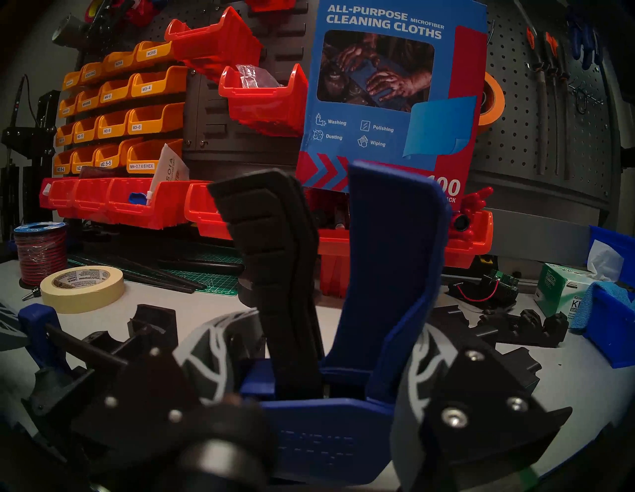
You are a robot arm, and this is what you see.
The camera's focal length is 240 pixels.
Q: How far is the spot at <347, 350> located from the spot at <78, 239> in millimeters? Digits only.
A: 630
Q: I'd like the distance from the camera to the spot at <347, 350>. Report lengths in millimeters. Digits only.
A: 80
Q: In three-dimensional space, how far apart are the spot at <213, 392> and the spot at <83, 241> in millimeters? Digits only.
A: 606
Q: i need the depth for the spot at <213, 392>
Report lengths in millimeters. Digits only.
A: 64
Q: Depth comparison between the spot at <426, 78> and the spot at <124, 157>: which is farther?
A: spot at <124, 157>
